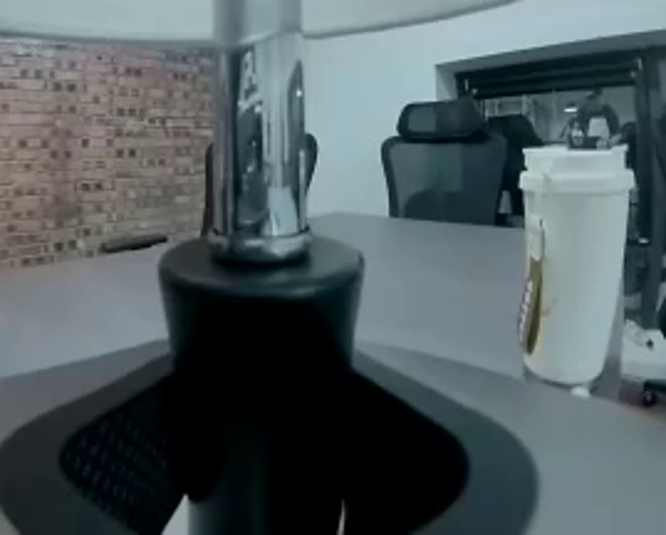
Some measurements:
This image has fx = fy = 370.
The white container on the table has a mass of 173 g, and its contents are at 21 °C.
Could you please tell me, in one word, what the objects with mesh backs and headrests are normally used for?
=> Sitting
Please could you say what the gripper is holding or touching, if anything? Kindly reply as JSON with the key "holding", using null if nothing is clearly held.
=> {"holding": null}
Estimate the camera's range to the point at (256, 330).
=> approx. 0.2 feet
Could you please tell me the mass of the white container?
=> It is 173 g.
The surface at (142, 162) vs the surface at (588, 87), which is nearer the lens?
=> the surface at (588, 87)
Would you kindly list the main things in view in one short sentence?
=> There is a shiny metal pole on a black base, a white bottle-like container, a grey table, black office chairs and a brick-patterned wall.
